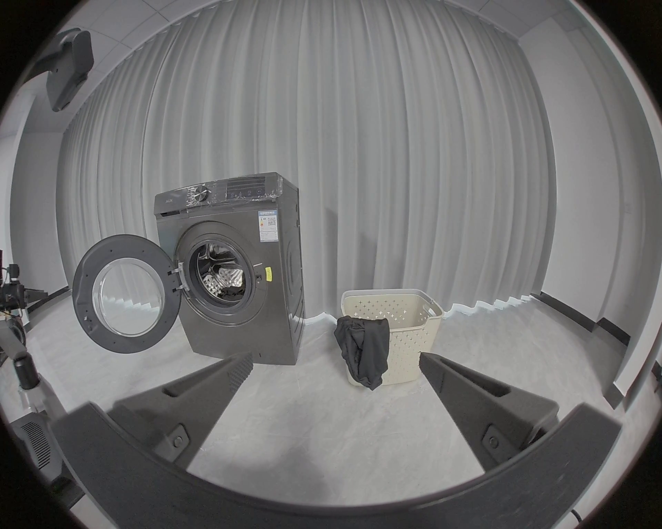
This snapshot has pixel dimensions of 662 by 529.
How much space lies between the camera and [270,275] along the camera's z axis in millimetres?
648

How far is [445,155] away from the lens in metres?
0.856

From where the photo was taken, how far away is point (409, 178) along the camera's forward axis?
915mm

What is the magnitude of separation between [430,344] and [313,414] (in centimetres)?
52.3

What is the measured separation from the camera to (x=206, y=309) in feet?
2.284

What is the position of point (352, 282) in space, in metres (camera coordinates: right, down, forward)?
(0.132, 0.120, 1.158)

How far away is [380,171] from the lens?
89.5 centimetres

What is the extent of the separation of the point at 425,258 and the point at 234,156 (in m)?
1.338

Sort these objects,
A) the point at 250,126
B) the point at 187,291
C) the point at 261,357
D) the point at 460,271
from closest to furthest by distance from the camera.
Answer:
the point at 187,291
the point at 261,357
the point at 250,126
the point at 460,271

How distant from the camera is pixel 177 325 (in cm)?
101.3

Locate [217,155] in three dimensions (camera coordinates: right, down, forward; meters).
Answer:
(-0.734, -0.698, 0.915)

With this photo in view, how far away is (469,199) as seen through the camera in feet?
3.016

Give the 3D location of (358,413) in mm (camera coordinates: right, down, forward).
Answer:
(100, 567, 553)

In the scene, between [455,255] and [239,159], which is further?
[455,255]

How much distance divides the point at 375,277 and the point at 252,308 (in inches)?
28.18

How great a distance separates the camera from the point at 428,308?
2.319ft

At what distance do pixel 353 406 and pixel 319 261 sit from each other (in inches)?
31.43

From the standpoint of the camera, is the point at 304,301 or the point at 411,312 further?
the point at 304,301

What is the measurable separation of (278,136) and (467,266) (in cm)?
149.5

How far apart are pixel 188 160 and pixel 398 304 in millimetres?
1540

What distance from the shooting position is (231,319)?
2.317 ft

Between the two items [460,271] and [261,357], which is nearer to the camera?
[261,357]

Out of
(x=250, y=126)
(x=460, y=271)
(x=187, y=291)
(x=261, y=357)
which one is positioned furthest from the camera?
(x=460, y=271)
